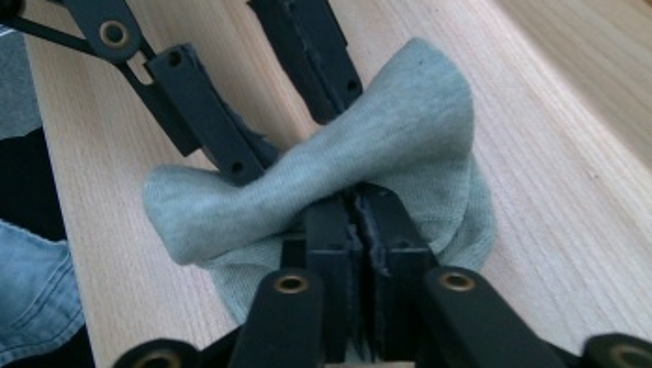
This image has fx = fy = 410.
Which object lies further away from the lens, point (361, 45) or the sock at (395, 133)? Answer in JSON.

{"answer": "point (361, 45)"}

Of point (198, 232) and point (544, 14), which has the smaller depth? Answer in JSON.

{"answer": "point (198, 232)"}

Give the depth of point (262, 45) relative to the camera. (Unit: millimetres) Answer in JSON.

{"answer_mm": 158}

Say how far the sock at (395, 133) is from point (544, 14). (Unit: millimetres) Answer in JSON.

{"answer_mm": 111}

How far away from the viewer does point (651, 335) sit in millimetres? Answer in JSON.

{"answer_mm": 108}

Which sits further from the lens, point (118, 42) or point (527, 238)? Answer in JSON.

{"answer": "point (527, 238)"}

